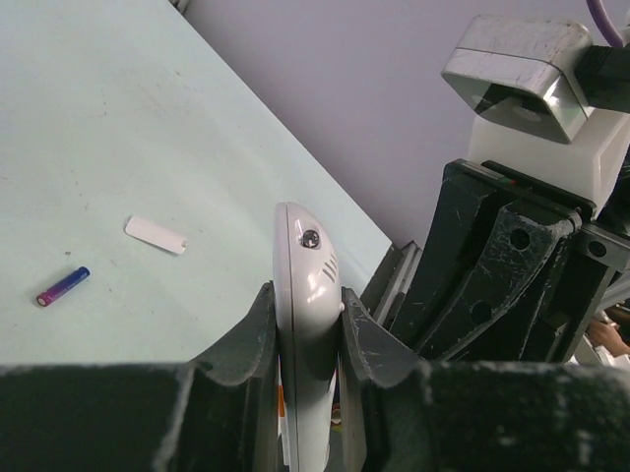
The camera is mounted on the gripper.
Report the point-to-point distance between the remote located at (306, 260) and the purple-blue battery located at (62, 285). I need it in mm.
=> 282 millimeters
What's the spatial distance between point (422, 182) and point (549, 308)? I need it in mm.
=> 645 millimeters
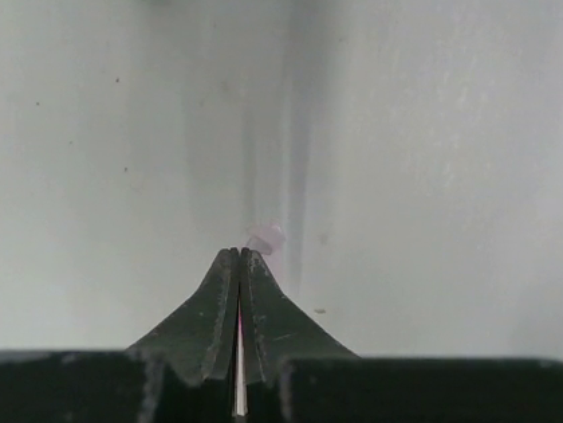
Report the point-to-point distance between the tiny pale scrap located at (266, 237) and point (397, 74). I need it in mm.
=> 74 millimeters
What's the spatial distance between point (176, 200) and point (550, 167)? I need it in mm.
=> 130 millimeters
